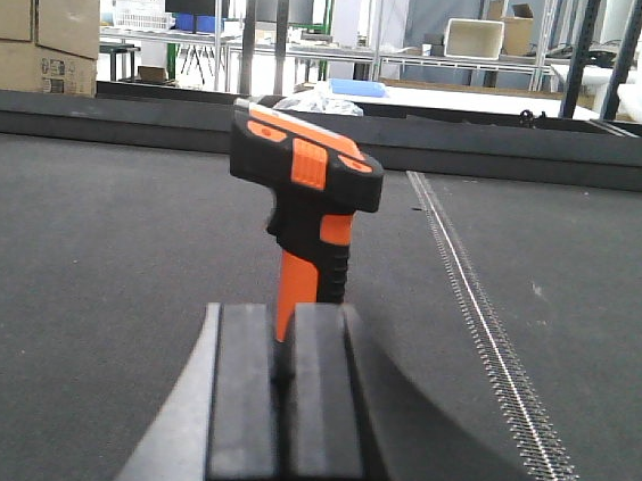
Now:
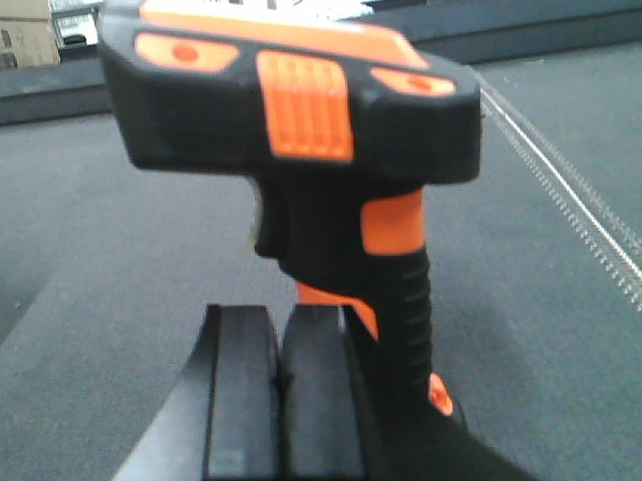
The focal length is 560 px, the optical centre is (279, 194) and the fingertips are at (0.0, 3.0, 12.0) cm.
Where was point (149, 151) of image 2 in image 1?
[242, 168]
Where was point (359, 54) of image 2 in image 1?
[335, 147]
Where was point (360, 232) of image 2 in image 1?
[319, 228]
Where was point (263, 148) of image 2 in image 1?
[288, 176]
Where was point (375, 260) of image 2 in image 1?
[323, 245]
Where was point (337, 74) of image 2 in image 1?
[324, 154]
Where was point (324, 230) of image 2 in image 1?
[303, 223]
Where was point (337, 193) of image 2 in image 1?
[312, 206]
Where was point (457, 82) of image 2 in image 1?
[373, 168]
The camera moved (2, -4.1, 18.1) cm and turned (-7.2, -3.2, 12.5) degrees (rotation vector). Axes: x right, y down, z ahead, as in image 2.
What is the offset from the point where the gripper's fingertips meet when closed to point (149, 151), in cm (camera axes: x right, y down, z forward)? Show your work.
Same point in image 1: (242, 168)
Lens distortion: small
Without the rotation = (242, 168) rotated by (7.2, 3.2, -12.5) degrees = (260, 103)
Parallax in x = 260 - 149 = 111 px
Pixels from centre = 260 - 279 = -19 px
Depth = (focal length * move right - pixels from centre * move ahead) / parallax = (560 * 2 - (-19) * 18.1) / 111 = (1120 - (-343.9)) / 111 = 1463.9 / 111 = 13.2 cm
Right of the camera = (x - centre x) * depth / focal length = (149 - 279) * 13.2 / 560 = -3.1 cm
Down from the camera = (y - centre y) * depth / focal length = (151 - 194) * 13.2 / 560 = -1.0 cm
Offset = (right, down, depth) - fingertips = (-3.1, -1.0, 13.2) - (0.0, 3.0, 12.0) = (-3.1, -4.0, 1.2) cm
Between the fingers? no
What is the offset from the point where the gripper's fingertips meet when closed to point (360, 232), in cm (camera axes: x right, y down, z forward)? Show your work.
Same point in image 1: (319, 228)
Lens distortion: small
Without the rotation = (319, 228) rotated by (7.2, 3.2, -12.5) degrees = (349, 145)
Parallax in y = 145 - 232 = -87 px
Pixels from centre = 145 - 194 = -49 px
Depth = (focal length * move down - pixels from centre * move ahead) / parallax = (560 * (-4.1) - (-49) * 18.1) / (-87) = (-2296 - (-886.9)) / (-87) = -1409.1 / (-87) = 16.2 cm
Right of the camera = (x - centre x) * depth / focal length = (360 - 279) * 16.2 / 560 = 2.3 cm
Down from the camera = (y - centre y) * depth / focal length = (232 - 194) * 16.2 / 560 = 1.1 cm
Offset = (right, down, depth) - fingertips = (2.3, 1.1, 16.2) - (0.0, 3.0, 12.0) = (2.3, -1.9, 4.2) cm
Between the fingers? no
